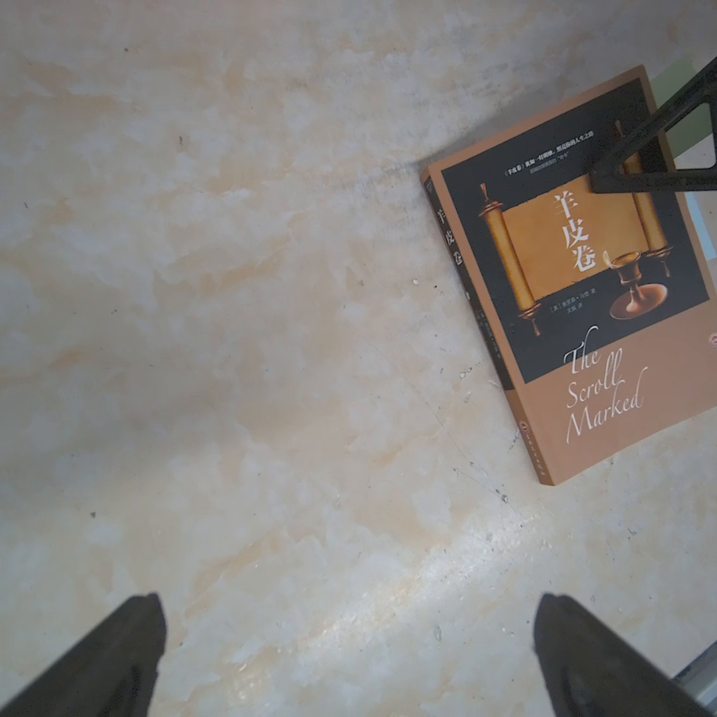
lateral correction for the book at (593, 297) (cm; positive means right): 17
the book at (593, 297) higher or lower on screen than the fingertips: higher
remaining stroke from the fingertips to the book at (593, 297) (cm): 18
